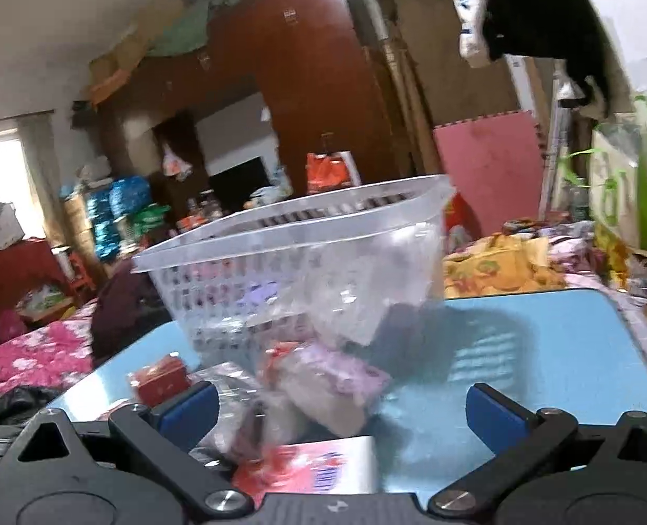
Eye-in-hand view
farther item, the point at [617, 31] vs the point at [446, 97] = the point at [446, 97]
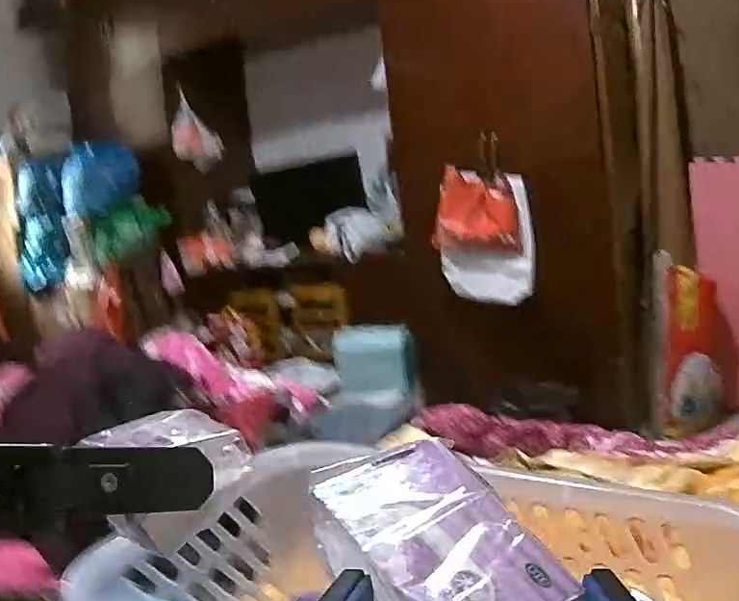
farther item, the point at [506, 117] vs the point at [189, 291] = the point at [189, 291]
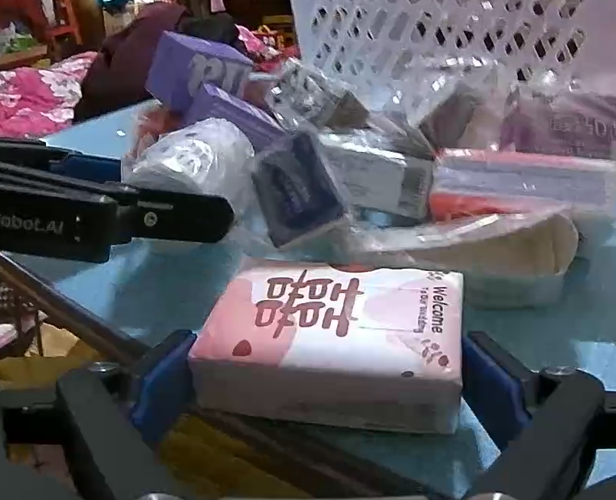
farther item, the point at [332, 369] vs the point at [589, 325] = the point at [589, 325]
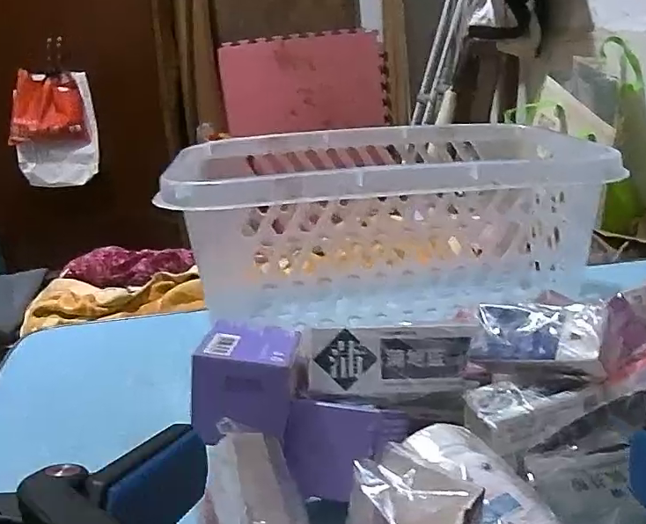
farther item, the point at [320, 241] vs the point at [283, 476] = the point at [320, 241]
